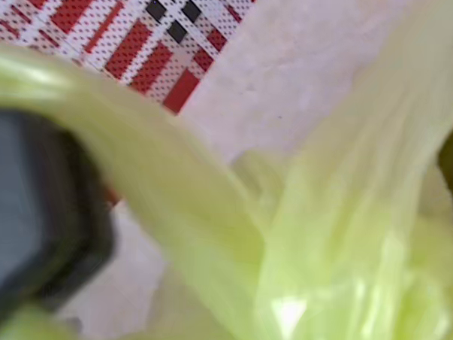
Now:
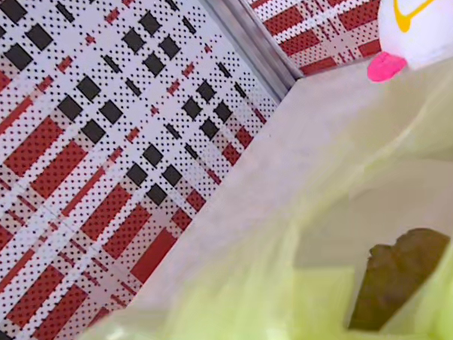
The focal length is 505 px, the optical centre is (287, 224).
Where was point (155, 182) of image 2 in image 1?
[174, 18]
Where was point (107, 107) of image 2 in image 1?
out of view
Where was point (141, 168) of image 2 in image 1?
[160, 2]
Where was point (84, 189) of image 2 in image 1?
[104, 25]
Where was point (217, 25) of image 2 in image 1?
out of view
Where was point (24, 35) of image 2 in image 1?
out of view
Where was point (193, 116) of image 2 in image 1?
out of view
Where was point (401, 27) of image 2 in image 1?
out of view
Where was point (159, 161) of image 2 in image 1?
out of view
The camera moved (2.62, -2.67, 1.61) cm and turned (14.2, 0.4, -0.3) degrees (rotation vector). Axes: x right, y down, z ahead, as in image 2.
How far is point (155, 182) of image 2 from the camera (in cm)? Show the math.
Same point in image 1: (174, 18)
Lens distortion: small, but non-square pixels can throw off triangulation
Estimated depth: about 64.1 cm
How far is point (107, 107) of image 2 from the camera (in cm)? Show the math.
Same point in image 1: out of view, so can't triangulate
Estimated depth: about 60.1 cm
